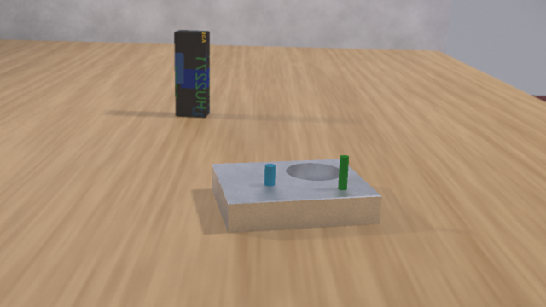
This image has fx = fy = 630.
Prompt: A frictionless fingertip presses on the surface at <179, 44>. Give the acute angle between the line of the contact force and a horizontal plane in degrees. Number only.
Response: 0

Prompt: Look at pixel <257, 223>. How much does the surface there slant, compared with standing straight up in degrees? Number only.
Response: 0

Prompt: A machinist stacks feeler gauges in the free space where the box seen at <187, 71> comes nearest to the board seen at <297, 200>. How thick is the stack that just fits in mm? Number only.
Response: 166

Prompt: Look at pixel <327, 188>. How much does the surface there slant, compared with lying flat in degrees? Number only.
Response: 0

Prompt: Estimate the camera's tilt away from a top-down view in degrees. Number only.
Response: 74

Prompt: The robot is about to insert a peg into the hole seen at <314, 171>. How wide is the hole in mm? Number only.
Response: 30

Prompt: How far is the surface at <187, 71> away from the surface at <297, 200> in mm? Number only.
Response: 234

